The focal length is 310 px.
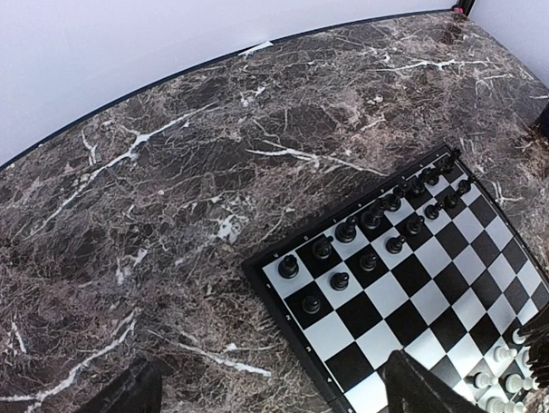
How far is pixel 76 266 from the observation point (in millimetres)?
276

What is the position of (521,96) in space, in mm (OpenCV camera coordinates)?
(454, -202, 422)

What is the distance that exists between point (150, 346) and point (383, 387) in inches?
8.12

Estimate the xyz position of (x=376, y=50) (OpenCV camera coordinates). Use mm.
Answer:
(165, -250, 440)

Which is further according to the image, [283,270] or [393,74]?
[393,74]

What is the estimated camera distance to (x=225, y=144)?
0.34 meters

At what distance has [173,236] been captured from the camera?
11.57 inches

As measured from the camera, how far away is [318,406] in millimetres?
226

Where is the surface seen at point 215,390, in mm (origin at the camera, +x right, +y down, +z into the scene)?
(-50, 157, 231)

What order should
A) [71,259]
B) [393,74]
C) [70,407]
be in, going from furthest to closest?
[393,74]
[71,259]
[70,407]

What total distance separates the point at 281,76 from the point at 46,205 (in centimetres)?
34.6

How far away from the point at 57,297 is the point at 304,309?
0.823ft

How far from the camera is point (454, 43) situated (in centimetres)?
47.8

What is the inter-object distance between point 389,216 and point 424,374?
0.23 m

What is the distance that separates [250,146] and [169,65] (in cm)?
19.9

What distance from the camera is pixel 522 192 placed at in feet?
1.07

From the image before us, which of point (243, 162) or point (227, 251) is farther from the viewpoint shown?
point (243, 162)

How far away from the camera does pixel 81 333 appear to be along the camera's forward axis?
0.804ft

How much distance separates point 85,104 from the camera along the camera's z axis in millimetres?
376

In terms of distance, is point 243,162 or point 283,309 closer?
point 283,309

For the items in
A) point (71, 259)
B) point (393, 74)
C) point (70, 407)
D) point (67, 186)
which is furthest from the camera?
point (393, 74)

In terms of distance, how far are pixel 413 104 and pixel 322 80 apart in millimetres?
131

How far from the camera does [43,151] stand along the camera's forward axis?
1.123 ft
